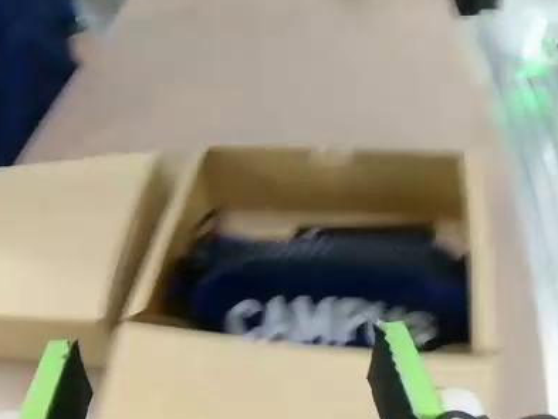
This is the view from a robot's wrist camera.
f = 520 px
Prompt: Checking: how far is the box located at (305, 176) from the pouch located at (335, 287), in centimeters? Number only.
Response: 14.0

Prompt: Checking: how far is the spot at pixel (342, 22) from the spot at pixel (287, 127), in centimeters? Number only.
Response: 24.9

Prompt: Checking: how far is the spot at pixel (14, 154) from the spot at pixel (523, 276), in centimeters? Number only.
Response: 69.9

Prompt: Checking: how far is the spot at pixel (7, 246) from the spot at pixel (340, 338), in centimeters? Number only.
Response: 28.0

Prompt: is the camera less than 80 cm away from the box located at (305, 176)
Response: yes

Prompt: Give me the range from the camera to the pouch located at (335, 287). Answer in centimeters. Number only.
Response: 35.1

